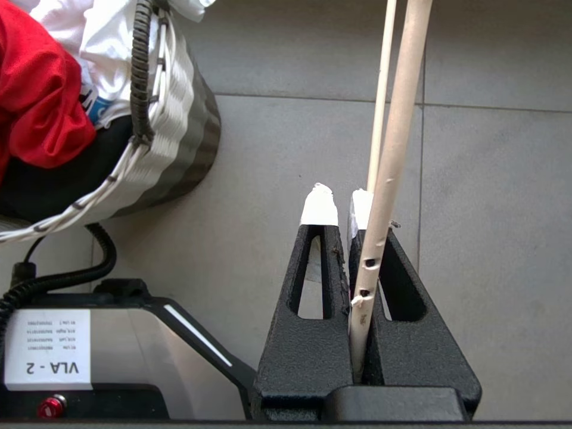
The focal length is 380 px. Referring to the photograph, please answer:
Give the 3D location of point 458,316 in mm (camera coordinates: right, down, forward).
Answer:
(324, 192, 709)

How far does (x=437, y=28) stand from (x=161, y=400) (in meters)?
0.750

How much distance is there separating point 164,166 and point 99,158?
3.38 inches

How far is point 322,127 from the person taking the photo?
720 mm

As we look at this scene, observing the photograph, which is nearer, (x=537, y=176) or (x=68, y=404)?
(x=68, y=404)

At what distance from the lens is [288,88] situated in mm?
722

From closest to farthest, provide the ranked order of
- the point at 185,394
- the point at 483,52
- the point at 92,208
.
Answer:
1. the point at 92,208
2. the point at 185,394
3. the point at 483,52

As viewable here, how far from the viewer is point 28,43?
0.338 meters

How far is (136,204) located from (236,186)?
22.8 centimetres

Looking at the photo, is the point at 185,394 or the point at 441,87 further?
the point at 441,87

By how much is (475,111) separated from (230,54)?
0.468m

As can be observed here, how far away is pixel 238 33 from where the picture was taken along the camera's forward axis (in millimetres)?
725

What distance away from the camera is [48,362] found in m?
0.478

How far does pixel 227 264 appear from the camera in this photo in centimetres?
72.6

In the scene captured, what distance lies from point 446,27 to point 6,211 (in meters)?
0.747

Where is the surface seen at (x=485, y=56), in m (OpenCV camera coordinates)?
(0.374, -0.296, 0.701)

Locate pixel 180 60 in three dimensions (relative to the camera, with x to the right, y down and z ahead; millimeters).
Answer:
(-117, -173, 441)

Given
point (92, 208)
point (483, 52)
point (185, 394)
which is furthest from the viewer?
point (483, 52)

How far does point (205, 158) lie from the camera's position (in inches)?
25.77

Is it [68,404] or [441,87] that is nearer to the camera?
[68,404]

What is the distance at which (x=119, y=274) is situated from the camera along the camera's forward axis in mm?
728

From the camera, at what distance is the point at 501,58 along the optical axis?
0.700 metres

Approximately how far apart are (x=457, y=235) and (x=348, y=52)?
1.303ft
